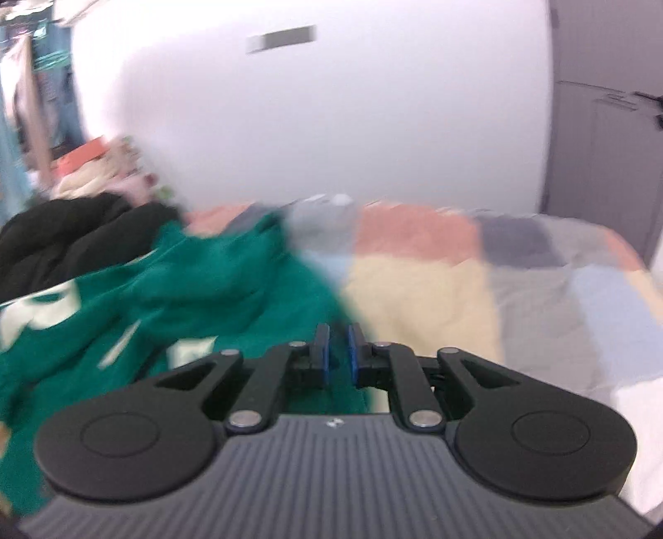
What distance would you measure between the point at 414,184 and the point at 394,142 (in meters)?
0.250

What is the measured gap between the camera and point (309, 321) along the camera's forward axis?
0.360 m

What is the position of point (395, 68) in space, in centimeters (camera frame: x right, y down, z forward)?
(28.5, -92.1, 125.3)

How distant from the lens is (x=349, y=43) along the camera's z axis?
1.213 m

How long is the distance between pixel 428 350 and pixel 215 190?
1701mm

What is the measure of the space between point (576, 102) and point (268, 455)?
164.0 cm

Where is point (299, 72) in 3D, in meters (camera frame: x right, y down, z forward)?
(-0.183, -0.932, 1.320)

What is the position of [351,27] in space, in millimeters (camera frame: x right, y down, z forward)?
(73, -1112, 1167)

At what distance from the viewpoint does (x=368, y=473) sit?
0.043m

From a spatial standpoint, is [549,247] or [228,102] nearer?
[549,247]

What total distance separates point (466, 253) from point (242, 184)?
1.487 metres

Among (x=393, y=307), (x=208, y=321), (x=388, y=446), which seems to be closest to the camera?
(x=388, y=446)

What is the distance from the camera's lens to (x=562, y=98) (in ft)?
3.501

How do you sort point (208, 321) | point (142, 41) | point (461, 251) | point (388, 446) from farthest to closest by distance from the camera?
point (142, 41), point (461, 251), point (208, 321), point (388, 446)

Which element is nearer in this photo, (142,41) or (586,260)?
(586,260)

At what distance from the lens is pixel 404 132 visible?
1.425 metres

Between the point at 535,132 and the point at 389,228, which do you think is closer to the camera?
the point at 389,228

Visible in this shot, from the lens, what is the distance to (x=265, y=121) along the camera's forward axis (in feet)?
4.842

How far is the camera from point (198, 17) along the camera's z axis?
1.150 m

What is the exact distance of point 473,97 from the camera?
125.9 cm

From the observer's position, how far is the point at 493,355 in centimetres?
32.7

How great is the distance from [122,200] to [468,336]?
0.990 meters

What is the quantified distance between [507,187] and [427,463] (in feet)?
5.790
